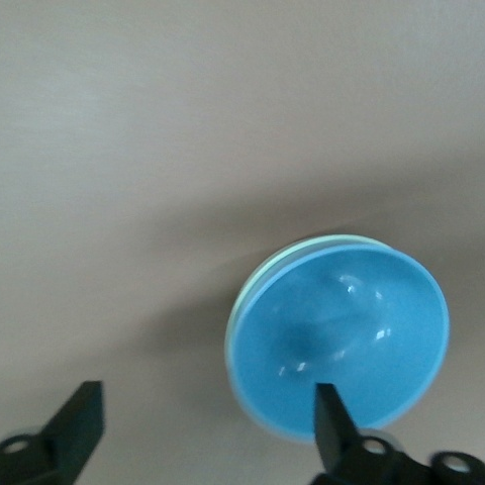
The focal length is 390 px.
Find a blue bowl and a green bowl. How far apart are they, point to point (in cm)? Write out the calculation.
Blue bowl: at (344, 327), depth ≈ 27.7 cm
Green bowl: at (255, 285), depth ≈ 25.0 cm
Offset across the image ≈ 7.2 cm
Depth offset = 27.7 - 25.0 = 2.7 cm
Total distance = √(offset across the image² + depth offset²) = √(7.2² + 2.7²) = 7.7 cm
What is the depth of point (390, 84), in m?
0.27
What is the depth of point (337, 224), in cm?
28.4
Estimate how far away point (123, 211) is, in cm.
26.3
